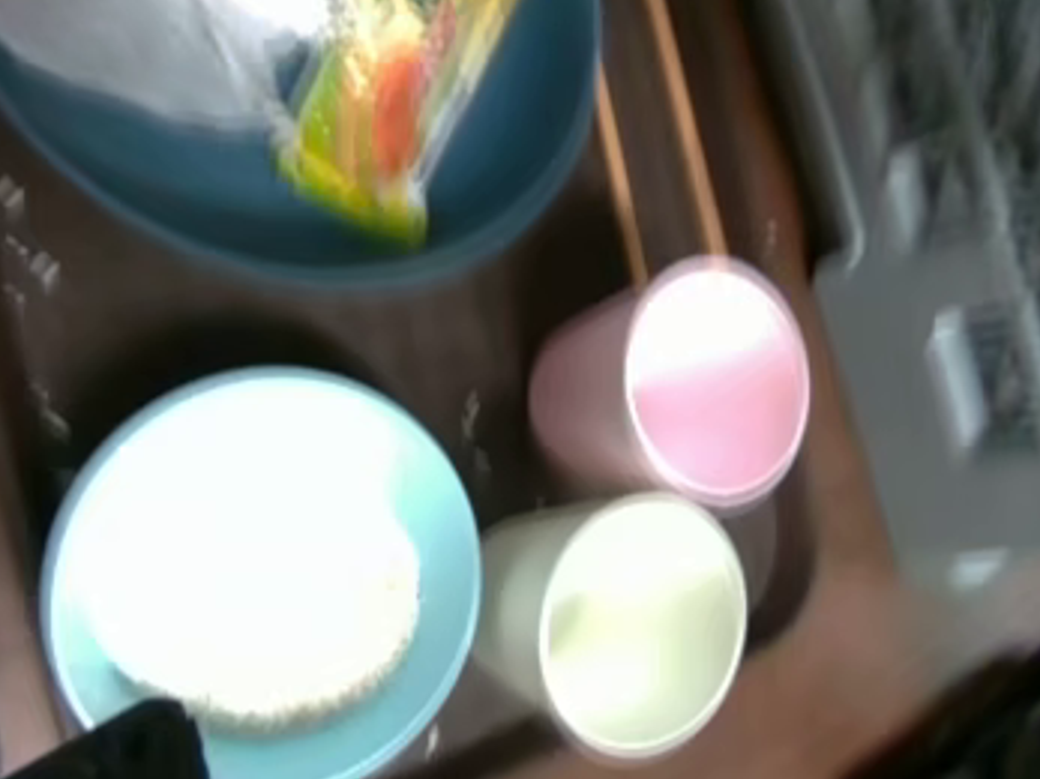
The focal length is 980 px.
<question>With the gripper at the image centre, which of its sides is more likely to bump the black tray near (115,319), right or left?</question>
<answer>Left</answer>
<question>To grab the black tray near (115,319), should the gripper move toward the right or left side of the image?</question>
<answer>Left</answer>
